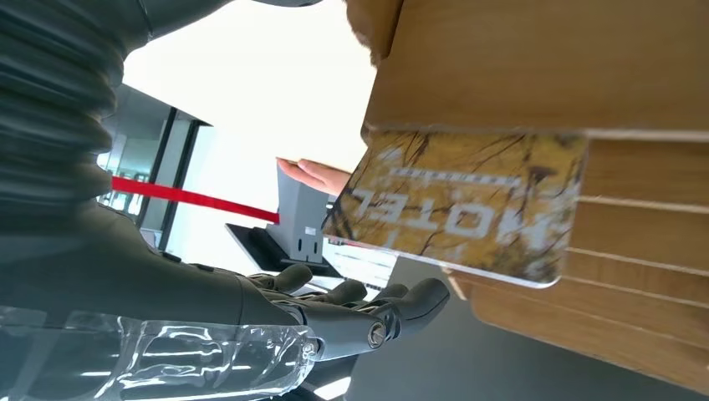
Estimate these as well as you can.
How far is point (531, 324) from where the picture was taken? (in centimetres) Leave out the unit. 18.6
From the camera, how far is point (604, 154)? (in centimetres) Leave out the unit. 10.0
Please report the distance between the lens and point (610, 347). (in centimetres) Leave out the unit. 16.6
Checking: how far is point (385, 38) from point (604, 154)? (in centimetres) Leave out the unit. 7.2
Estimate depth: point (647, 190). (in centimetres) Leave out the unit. 9.3
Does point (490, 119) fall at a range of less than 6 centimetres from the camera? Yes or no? No
